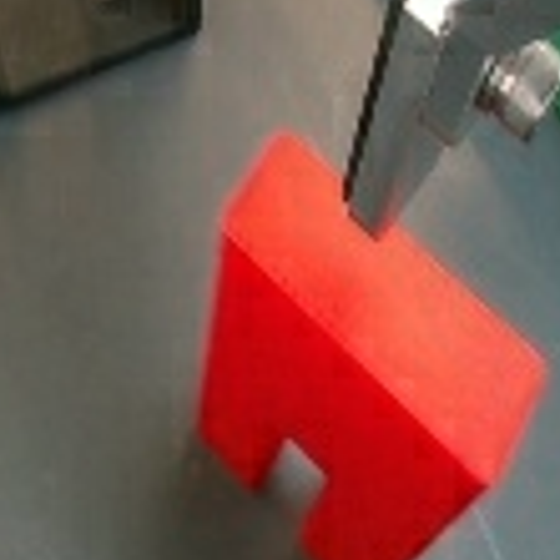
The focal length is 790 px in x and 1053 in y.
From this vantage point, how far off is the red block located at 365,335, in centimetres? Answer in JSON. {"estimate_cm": 16.0}
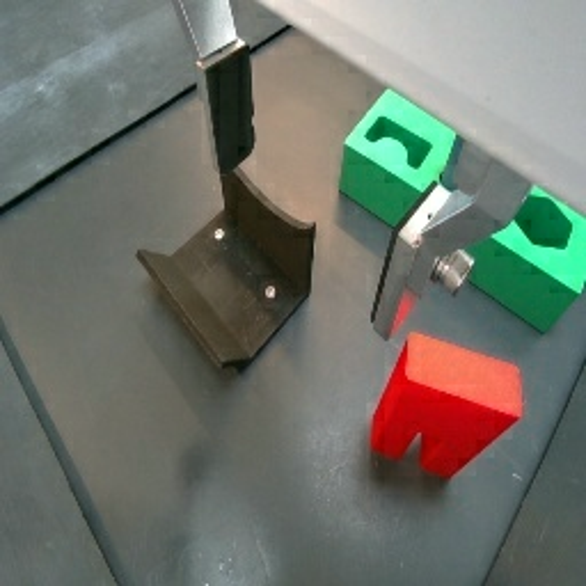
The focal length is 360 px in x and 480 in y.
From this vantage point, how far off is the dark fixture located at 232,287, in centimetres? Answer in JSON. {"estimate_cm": 34.0}
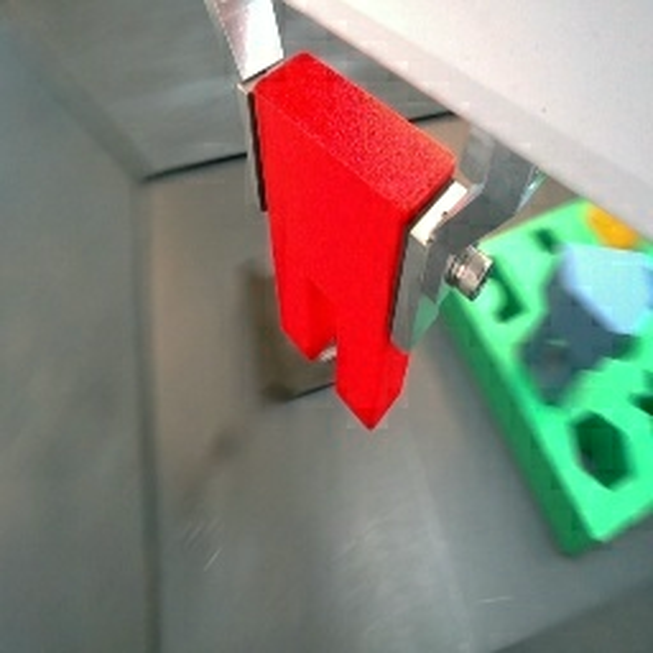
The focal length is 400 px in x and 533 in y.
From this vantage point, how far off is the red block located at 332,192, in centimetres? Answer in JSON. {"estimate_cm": 12.3}
